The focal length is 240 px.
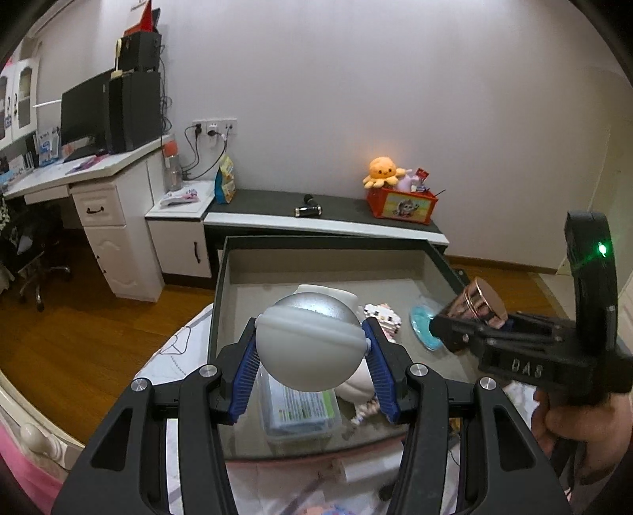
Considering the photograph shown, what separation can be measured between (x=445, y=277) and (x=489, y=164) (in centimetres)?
146.3

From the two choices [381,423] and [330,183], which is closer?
[381,423]

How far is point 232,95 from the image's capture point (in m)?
0.950

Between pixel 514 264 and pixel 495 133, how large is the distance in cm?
131.7

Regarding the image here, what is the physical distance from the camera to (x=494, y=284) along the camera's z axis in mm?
1525

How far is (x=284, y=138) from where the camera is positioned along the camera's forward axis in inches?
43.77

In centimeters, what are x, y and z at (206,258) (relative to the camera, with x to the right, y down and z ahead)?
(-49.3, -1.1, 108.0)

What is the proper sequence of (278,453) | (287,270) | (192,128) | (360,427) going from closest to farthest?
(278,453), (360,427), (287,270), (192,128)

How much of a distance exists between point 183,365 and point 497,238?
6.950 feet

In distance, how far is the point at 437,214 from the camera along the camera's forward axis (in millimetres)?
1401

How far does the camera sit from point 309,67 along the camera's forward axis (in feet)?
2.907

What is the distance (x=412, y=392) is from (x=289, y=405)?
0.122 m

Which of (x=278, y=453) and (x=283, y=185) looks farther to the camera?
(x=283, y=185)

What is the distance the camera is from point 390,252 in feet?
1.071

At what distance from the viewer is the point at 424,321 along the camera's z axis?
271mm

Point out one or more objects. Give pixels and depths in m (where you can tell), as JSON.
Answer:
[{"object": "white desk", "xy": [99, 178]}, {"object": "green-edged label", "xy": [303, 408], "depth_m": 0.157}, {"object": "tin", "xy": [481, 303], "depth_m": 0.146}, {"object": "wooden floor", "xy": [99, 337]}]

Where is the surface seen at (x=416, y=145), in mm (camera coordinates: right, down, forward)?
(577, -628, 1137)

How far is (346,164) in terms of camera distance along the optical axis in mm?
1208
